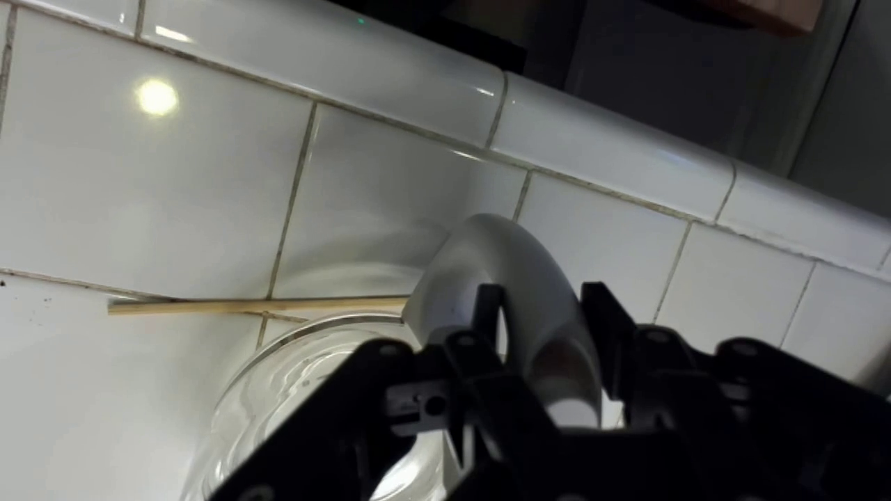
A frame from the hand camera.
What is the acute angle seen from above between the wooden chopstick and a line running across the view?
5 degrees
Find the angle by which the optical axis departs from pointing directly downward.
21 degrees
